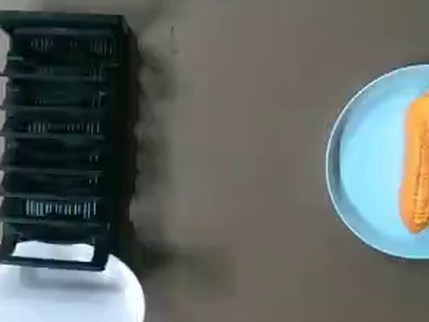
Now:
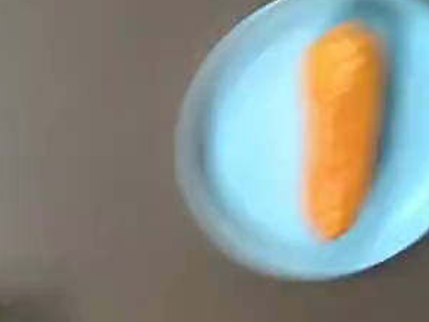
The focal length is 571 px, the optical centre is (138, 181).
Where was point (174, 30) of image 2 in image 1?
[326, 84]
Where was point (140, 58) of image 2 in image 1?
[303, 99]
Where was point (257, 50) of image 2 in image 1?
[377, 102]
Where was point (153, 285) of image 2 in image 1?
[290, 253]
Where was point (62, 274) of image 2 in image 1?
[231, 235]
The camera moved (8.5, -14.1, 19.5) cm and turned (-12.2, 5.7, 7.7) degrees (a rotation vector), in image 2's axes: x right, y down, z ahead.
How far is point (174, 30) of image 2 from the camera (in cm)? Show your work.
In image 1: (326, 84)
Lens distortion: small
Corrected for the turn = (326, 84) rotated by (12.2, -5.7, -7.7) degrees = (251, -65)
Disparity in y = -65 − 30 = -95 px
Pixels from centre = -65 − 181 = -246 px
Depth = (focal length × move down − pixels from centre × move ahead) ÷ disparity = (571 × (-14.1) − (-246) × 19.5) ÷ (-95) = (-8051.1 − (-4797)) ÷ (-95) = -3254.1 ÷ (-95) = 34.3 cm
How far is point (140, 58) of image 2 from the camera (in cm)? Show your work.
In image 1: (303, 99)
Lens distortion: small
Corrected for the turn = (303, 99) rotated by (12.2, -5.7, -7.7) degrees = (230, -46)
Disparity in y = -46 − 58 = -104 px
Pixels from centre = -46 − 181 = -227 px
Depth = (focal length × move down − pixels from centre × move ahead) ÷ disparity = (571 × (-14.1) − (-227) × 19.5) ÷ (-104) = (-8051.1 − (-4426.5)) ÷ (-104) = -3624.6 ÷ (-104) = 34.9 cm
